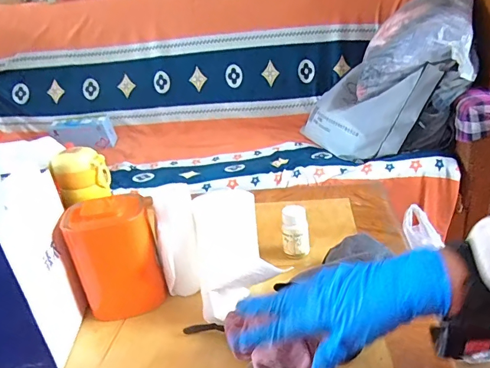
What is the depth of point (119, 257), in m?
0.552
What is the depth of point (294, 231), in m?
0.657
